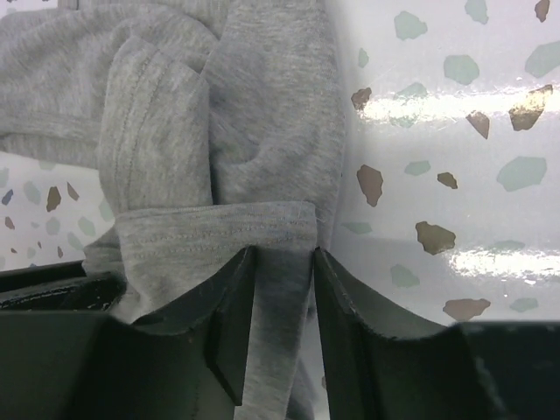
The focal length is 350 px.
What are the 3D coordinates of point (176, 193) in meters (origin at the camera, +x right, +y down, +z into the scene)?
(-0.047, -0.009, 0.147)

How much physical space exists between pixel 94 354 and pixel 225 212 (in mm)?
112

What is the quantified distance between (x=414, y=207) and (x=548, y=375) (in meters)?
0.14

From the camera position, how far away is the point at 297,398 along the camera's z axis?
7.77 inches

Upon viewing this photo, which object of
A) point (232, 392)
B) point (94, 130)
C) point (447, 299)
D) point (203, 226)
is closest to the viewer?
point (232, 392)

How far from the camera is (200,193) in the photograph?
5.79 inches

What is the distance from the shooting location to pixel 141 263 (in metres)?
0.15

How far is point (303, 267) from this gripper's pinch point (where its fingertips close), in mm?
9

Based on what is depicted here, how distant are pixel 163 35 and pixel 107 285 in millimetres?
130

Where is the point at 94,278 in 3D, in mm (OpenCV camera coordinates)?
(-93, 31, 165)

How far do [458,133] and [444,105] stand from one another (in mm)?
15

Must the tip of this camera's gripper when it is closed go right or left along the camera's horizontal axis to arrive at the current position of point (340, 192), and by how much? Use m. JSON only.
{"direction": "right", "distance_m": 0.029}

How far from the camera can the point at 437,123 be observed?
159mm

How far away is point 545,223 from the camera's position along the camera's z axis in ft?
0.50

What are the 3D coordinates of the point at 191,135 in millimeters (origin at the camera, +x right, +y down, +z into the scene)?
(-40, -33, 142)

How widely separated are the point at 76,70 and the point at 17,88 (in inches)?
2.11

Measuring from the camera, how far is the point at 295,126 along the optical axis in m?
0.16

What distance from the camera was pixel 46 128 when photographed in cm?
21.9

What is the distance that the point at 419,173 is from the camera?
0.17m

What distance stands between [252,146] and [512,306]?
0.14 m

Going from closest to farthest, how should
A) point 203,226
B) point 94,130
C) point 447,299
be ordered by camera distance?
point 203,226
point 447,299
point 94,130

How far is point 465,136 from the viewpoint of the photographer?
0.16 m

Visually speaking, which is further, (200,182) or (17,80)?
(17,80)

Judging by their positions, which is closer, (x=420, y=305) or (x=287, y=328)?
(x=287, y=328)

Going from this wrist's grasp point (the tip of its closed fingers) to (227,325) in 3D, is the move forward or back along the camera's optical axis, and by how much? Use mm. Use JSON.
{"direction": "back", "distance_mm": 65}

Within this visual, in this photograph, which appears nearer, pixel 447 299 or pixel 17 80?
pixel 447 299

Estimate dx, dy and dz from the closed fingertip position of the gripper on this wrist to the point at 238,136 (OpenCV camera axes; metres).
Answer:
(-0.021, -0.054, 0.009)
